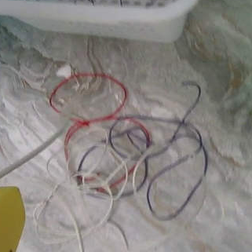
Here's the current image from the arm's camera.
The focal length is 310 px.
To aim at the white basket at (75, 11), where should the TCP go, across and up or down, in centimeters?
Left 6.7 centimeters, up 1.5 centimeters
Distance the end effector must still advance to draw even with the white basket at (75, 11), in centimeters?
Around 19.2 centimeters
